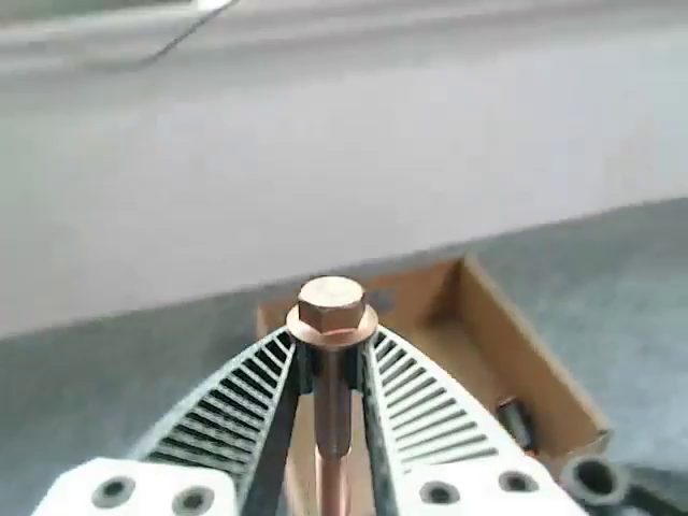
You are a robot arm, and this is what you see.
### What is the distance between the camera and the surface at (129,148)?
40.0 centimetres

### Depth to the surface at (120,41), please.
35.3 centimetres

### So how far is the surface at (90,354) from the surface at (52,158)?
16.8 centimetres

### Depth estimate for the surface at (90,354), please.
42.5 centimetres

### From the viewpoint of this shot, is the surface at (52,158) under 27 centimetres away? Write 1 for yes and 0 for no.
0

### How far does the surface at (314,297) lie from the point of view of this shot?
11.4 centimetres

